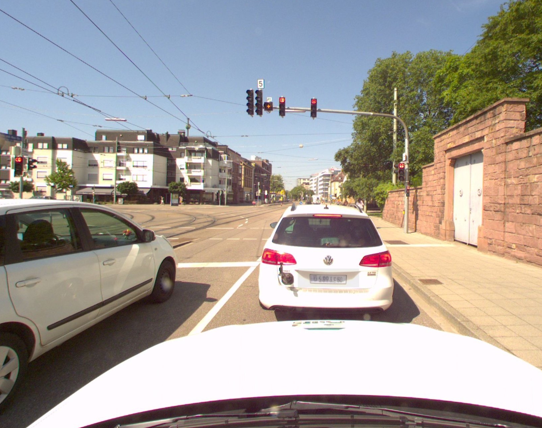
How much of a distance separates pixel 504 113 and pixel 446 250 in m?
3.82

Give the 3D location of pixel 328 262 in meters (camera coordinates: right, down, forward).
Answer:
(0.67, 0.53, 3.56)

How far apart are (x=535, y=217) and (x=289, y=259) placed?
5.80m

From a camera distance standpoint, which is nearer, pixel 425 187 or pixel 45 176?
pixel 425 187

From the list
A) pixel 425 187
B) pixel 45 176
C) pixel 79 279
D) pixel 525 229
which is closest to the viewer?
pixel 79 279

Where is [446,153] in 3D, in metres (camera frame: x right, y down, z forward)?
(6.36, -2.16, 10.83)

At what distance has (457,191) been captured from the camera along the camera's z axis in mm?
10405

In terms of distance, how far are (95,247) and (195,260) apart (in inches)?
191

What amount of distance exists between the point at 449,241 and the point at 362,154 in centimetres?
1514

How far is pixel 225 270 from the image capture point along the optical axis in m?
7.18

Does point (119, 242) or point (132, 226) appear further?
point (132, 226)

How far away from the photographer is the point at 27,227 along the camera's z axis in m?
3.16

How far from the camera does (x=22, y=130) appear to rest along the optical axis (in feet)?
53.3

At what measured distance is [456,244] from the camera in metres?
9.70

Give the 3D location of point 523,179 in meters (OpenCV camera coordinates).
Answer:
(5.60, -0.74, 6.42)

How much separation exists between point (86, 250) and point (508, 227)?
827 cm

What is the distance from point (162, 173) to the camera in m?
72.7

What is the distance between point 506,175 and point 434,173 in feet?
15.6

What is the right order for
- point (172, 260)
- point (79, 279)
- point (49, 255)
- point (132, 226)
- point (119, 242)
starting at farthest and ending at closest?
1. point (172, 260)
2. point (132, 226)
3. point (119, 242)
4. point (79, 279)
5. point (49, 255)

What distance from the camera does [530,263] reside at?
6.26m

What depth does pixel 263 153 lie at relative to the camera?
2772 cm

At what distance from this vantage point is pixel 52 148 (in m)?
67.4

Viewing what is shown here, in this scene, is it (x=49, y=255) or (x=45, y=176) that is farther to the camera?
(x=45, y=176)
